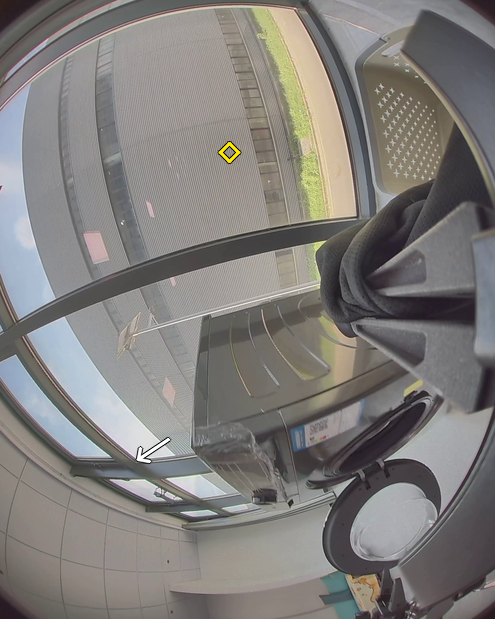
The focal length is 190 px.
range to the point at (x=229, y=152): 56.4 centimeters
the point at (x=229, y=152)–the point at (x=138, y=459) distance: 228.3 centimeters
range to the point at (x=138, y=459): 127.8 centimeters
